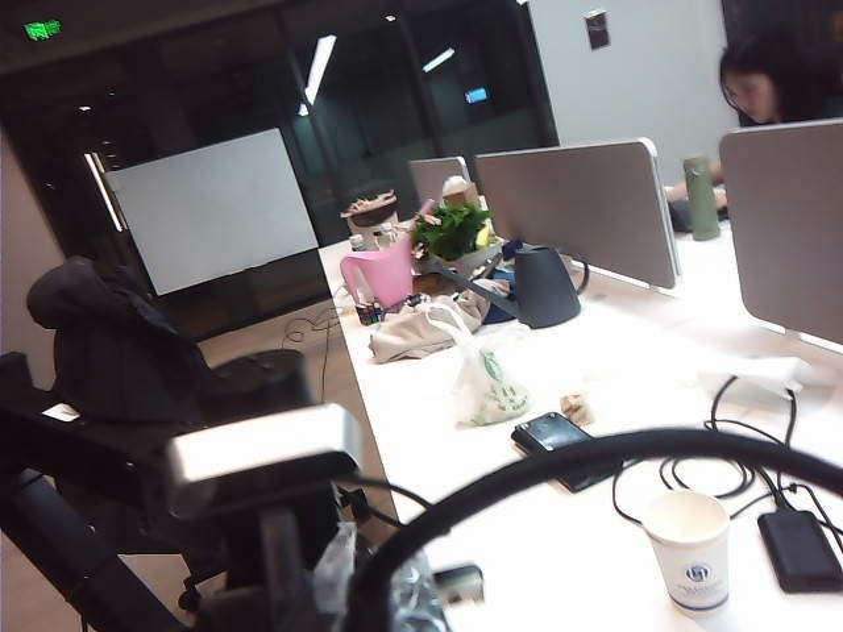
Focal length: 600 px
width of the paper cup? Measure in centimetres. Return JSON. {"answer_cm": 6.8}
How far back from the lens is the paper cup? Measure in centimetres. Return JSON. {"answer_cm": 51.5}
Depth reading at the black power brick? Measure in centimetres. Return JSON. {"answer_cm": 56.1}
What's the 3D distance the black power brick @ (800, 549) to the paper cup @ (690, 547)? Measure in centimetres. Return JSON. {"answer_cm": 13.3}
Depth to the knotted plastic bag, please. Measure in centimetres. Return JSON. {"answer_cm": 100.7}
